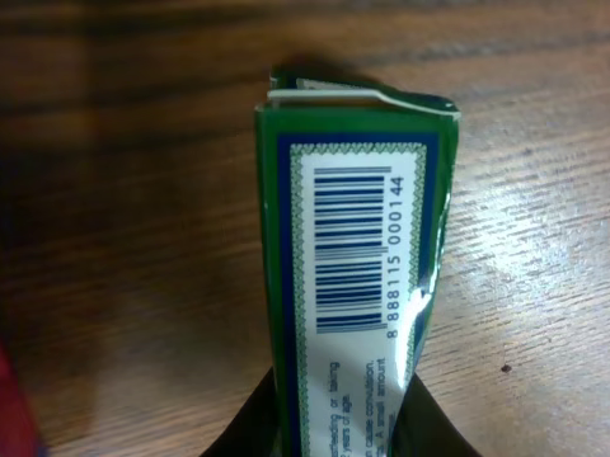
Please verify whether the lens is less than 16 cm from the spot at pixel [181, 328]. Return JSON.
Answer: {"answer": true}
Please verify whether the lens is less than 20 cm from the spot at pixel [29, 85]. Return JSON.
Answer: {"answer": true}
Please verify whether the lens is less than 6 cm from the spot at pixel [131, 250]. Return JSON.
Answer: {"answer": false}
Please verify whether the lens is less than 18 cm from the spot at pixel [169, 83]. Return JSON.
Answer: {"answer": true}
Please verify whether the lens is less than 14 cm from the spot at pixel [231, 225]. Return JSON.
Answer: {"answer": true}
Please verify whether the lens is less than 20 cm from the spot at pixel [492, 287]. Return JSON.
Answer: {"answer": true}
